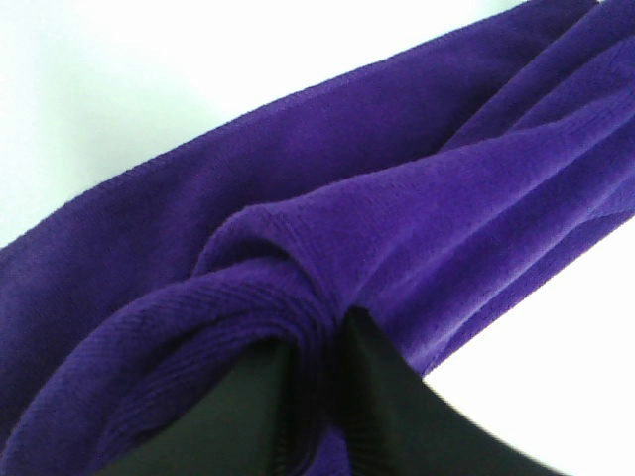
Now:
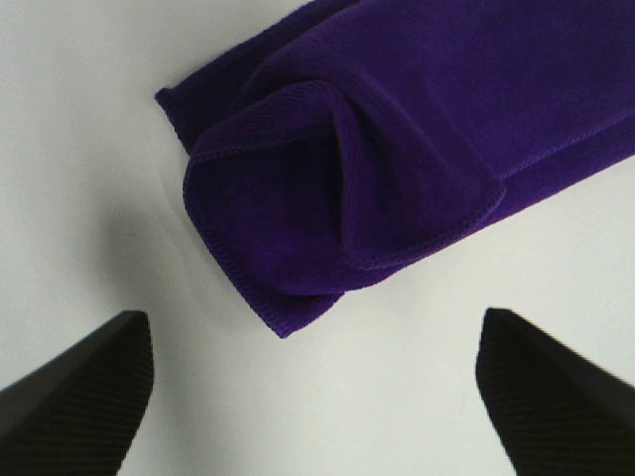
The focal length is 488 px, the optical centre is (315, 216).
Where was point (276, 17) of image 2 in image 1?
[40, 219]
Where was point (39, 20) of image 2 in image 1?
out of view
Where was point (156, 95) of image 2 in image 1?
out of view
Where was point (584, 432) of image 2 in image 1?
on the gripper
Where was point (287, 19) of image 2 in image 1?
[52, 220]
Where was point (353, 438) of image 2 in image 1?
out of view
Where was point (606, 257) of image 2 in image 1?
[518, 437]
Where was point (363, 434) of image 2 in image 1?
out of view
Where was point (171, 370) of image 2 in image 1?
out of view
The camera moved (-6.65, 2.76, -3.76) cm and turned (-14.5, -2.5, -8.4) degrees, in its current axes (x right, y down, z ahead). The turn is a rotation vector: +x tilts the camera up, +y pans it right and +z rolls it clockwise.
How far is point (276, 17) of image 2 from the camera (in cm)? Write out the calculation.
In image 1: (40, 219)
Lens distortion: small
Corrected for the turn = (40, 219) rotated by (14.5, 2.5, 8.4) degrees = (68, 55)
Disparity in x = 68 - 276 = -208 px
Pixels from centre = 68 - 315 = -247 px
Depth = (focal length * move right - pixels from centre * move ahead) / disparity = (488 * (-6.65) - (-247) * (-3.76)) / (-208) = (-3245.2 - 928.72) / (-208) = -4173.92 / (-208) = 20.1 cm
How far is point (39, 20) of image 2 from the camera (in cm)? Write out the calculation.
In image 1: out of view, so can't triangulate
Depth ≈ 18.6 cm
